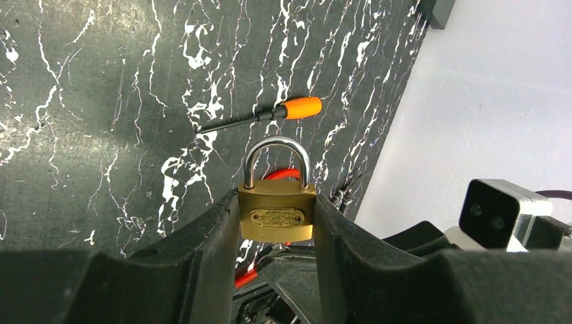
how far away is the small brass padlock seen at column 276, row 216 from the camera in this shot 13.7 cm.
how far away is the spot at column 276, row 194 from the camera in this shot 13.4 cm.
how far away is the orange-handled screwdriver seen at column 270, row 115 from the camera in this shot 36.6 cm.
